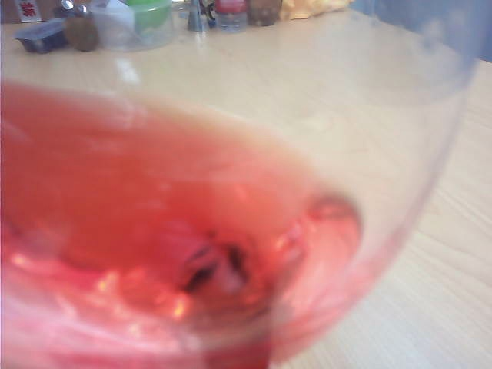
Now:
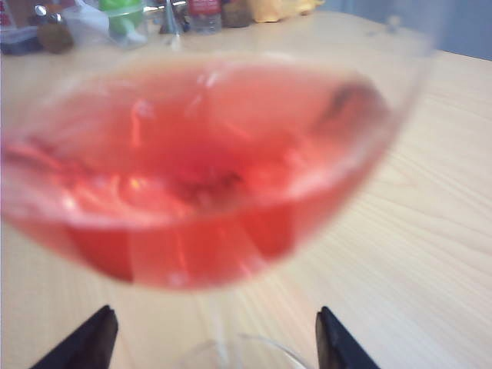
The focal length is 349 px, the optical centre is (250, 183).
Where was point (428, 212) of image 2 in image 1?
[448, 244]
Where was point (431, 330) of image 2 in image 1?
out of view
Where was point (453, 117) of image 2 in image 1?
[480, 137]
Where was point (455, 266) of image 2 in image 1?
[470, 305]
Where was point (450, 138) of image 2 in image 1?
[475, 162]
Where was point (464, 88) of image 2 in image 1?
out of view
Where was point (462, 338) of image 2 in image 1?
out of view
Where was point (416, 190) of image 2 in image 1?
[437, 218]
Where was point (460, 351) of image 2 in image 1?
out of view
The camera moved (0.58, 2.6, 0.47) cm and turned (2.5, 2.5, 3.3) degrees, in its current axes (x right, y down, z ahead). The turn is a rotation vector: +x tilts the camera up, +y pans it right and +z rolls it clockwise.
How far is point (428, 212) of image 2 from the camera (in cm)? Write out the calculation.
Match in image 1: (448, 244)
Lens distortion: small
With the camera's turn undone = (448, 244) rotated by (-2.5, -2.5, -3.3) degrees = (433, 247)
Disparity in y = 247 - 212 = 35 px
Pixels from centre = 247 - 183 = 64 px
Depth = (focal length * move down - pixels from centre * move ahead) / disparity = (349 * 2.6 - 64 * 0.47) / 35 = (907.4 - 30.08) / 35 = 877.32 / 35 = 25.1 cm
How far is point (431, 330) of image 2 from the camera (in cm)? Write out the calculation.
Match in image 1: out of view, so can't triangulate
Depth ≈ 17.3 cm
